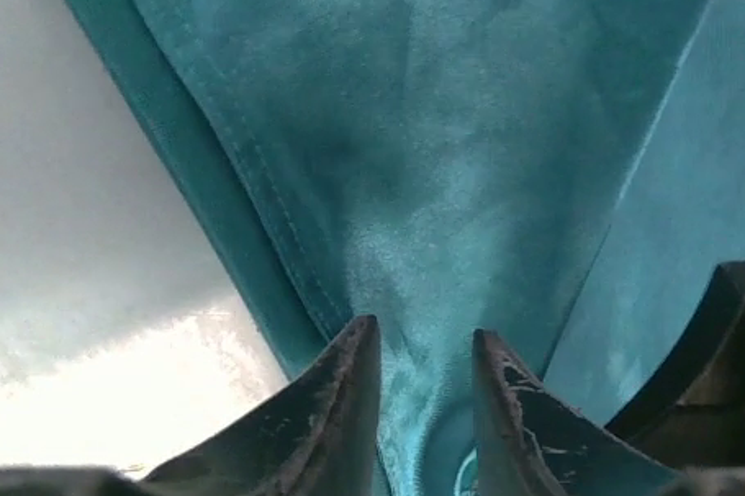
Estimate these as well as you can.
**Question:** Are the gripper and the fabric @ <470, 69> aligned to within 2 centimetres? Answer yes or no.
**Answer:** No

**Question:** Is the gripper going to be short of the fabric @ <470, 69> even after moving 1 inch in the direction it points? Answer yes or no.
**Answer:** Yes

